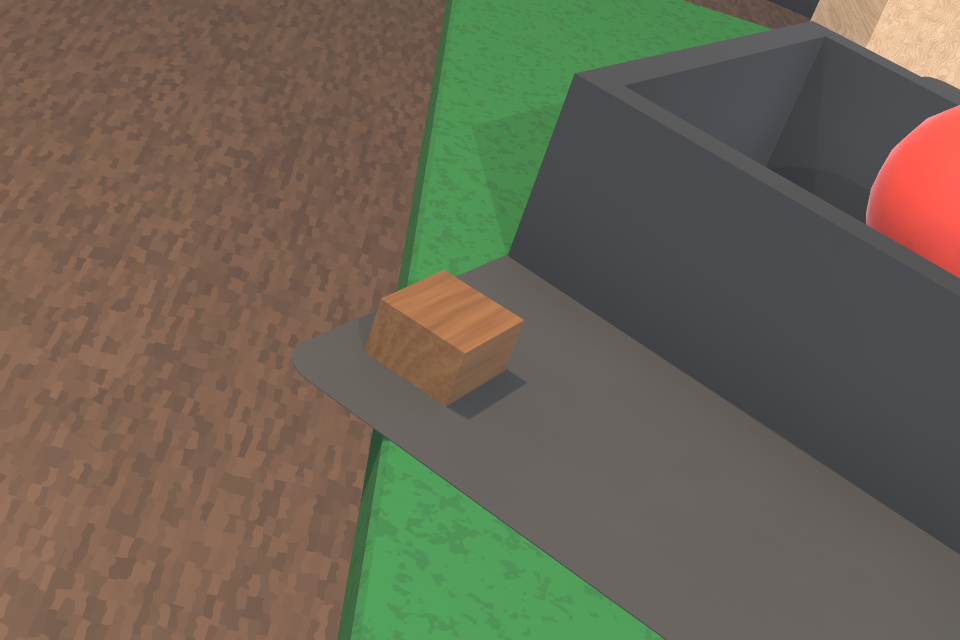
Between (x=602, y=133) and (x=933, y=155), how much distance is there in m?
0.110

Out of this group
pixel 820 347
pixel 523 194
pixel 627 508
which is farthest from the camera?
pixel 523 194

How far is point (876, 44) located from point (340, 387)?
5.400 ft

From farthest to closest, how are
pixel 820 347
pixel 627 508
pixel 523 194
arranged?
pixel 523 194 > pixel 820 347 > pixel 627 508

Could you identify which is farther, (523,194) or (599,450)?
(523,194)

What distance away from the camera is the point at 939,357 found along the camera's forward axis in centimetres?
44.4

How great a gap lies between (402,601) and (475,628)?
0.064ft

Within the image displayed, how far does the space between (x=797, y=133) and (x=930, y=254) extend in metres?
0.210

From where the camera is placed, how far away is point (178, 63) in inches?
82.83

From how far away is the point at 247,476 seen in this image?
1371mm

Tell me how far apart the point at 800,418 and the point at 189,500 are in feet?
3.043

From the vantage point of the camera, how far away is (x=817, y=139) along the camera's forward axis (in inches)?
25.55

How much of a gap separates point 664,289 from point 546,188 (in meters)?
0.057

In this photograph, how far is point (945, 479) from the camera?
453 mm

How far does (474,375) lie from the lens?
1.458 feet

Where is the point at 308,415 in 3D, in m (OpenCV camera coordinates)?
(-0.176, 0.098, 1.482)

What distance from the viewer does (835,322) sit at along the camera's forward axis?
46.2 cm

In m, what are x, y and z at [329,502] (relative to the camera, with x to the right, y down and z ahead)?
(-0.144, 0.174, 1.375)

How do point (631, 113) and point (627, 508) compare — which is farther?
point (631, 113)

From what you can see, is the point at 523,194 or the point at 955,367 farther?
the point at 523,194

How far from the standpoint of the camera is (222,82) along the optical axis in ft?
6.875

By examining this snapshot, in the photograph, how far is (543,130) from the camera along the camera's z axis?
646 millimetres

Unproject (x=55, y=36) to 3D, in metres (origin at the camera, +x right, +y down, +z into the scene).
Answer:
(-0.605, -0.404, 2.053)
